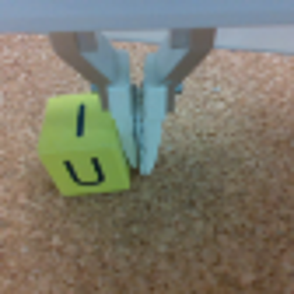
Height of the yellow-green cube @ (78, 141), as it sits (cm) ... 3
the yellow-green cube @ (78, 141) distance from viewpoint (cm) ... 17
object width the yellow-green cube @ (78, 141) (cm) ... 3
